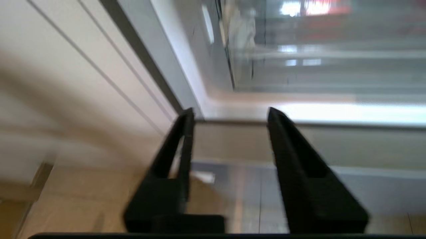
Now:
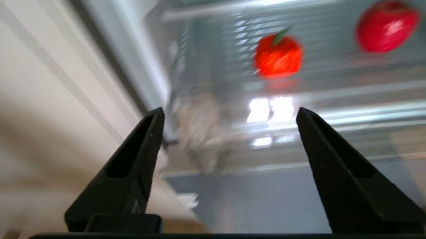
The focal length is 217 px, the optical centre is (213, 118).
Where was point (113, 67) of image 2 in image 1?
[125, 36]
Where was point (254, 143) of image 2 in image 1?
hidden
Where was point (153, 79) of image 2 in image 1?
[173, 56]
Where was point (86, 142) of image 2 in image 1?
[103, 108]
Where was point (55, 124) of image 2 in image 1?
[69, 89]
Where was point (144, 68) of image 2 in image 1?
[162, 43]
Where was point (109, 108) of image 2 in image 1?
[124, 79]
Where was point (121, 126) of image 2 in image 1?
[138, 97]
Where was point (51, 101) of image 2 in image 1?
[61, 67]
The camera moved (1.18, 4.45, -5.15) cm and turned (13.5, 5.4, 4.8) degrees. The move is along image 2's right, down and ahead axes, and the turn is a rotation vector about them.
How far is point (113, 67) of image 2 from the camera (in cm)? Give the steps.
Match in image 1: (125, 36)
Lens distortion: small
With the camera's turn undone = (125, 36) rotated by (-13.5, -5.4, -4.8) degrees = (101, 97)
Parallax in y = 97 - 67 = 30 px
Pixels from centre = 97 - 118 = -21 px
Depth = (focal length * move down - pixels from centre * move ahead) / parallax = (217 * 4.45 - (-21) * (-5.15)) / 30 = (965.65 - 108.15) / 30 = 857.5 / 30 = 28.6 cm
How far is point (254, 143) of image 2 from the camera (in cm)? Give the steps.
Match in image 1: hidden, so can't triangulate
Estimated depth: about 36.8 cm
